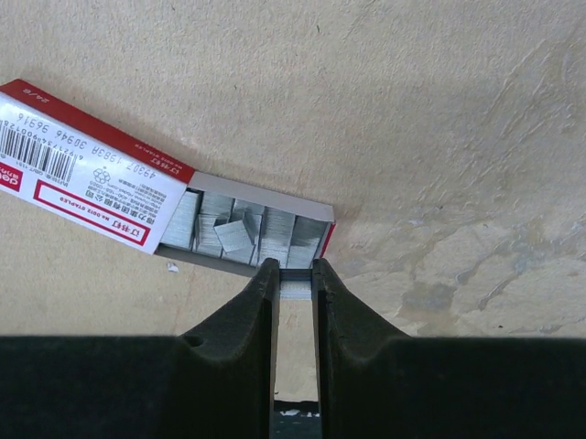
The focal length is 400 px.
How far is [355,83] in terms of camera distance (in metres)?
0.139

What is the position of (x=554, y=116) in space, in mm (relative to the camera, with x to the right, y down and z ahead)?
(95, -38, 142)

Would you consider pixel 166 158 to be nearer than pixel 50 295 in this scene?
Yes

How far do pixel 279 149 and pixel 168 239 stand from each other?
0.186 ft

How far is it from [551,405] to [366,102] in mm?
125

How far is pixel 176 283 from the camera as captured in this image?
0.189 m

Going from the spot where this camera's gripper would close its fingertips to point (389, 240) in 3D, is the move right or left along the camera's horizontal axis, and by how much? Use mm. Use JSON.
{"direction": "right", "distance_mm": 41}

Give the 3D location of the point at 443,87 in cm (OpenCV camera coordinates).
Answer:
(5.3, -4.6, 13.8)

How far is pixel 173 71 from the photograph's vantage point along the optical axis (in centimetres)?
13.8

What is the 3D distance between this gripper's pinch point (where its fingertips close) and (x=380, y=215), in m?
0.044

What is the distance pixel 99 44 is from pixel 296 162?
7.8 cm

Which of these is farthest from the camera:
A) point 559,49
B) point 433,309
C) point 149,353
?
point 433,309

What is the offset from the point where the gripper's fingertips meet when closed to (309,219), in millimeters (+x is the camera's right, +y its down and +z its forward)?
(5, -18, 6)

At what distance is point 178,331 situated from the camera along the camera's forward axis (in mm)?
207

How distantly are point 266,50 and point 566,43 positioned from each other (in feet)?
0.326

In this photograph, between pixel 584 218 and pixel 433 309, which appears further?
pixel 433 309

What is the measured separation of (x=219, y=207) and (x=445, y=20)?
101mm

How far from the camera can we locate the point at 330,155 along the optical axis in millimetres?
153

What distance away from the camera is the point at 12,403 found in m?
0.031

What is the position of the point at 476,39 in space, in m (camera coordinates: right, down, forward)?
(0.061, -0.059, 0.130)

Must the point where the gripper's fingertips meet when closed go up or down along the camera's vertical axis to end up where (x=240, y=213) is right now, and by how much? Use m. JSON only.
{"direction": "up", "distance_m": 0.020}

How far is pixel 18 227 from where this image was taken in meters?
0.174

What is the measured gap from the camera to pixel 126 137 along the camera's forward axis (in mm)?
148

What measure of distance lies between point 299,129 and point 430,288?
0.325 feet

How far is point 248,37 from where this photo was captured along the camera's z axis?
0.432 feet

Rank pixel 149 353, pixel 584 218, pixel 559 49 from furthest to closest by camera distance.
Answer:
pixel 584 218 > pixel 559 49 > pixel 149 353

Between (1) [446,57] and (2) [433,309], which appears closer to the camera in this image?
(1) [446,57]
